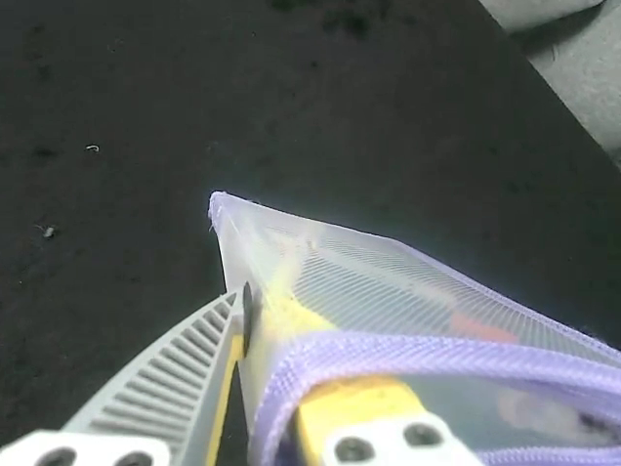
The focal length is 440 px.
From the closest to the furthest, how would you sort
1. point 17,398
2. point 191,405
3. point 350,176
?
point 191,405 → point 17,398 → point 350,176

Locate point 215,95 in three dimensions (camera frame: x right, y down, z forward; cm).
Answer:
(-7.0, -10.1, 32.4)

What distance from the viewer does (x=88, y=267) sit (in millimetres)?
285

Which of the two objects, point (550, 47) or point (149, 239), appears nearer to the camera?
point (149, 239)

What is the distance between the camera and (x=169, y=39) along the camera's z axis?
0.33m

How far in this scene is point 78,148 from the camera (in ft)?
0.98

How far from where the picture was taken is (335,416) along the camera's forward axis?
0.08m

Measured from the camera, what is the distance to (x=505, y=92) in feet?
1.21

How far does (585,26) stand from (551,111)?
0.327ft

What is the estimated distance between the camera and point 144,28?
32.4cm

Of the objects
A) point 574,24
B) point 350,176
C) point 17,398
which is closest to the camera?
point 17,398

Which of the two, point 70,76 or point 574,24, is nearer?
point 70,76

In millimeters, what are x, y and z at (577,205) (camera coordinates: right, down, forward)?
(211, -22, 357)

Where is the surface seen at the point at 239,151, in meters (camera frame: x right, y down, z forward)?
(-0.051, -0.058, 0.318)

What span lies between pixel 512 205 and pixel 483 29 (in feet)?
0.50

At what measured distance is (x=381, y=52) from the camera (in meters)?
0.35

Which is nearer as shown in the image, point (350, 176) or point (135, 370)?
point (135, 370)

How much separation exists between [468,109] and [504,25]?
111 mm

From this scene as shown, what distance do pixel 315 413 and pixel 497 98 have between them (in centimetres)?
34.9

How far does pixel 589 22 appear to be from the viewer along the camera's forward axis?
1.306ft

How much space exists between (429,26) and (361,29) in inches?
2.28

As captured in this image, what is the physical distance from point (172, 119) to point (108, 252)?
10.3 cm

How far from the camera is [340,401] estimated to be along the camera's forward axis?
8.8cm
